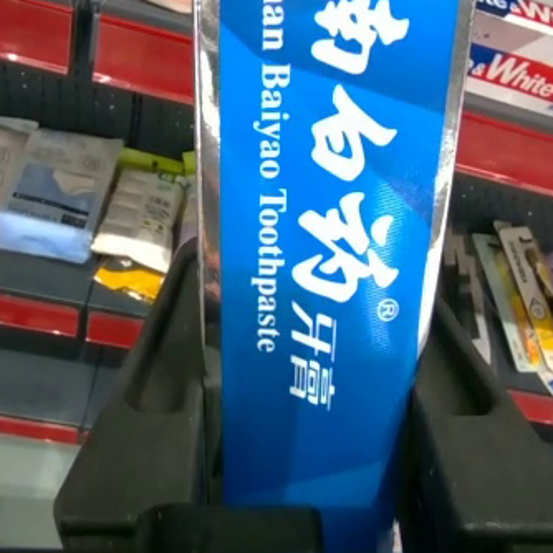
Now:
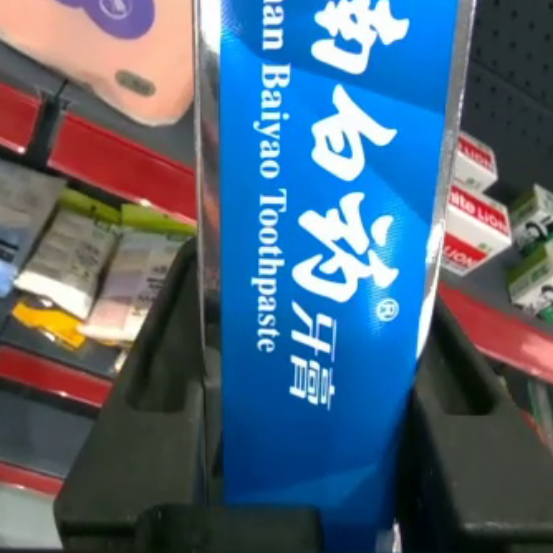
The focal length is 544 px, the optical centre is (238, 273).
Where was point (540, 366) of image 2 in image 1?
out of view
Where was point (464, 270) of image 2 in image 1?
out of view
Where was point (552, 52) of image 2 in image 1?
out of view
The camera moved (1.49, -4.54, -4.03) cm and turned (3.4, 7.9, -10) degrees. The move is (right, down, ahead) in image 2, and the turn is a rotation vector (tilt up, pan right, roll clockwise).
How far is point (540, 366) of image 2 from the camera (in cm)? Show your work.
Same point in image 1: out of view, so can't triangulate
Estimated depth ≈ 49.4 cm
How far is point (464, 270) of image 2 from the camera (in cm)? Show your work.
Same point in image 1: out of view, so can't triangulate
Estimated depth ≈ 45.5 cm
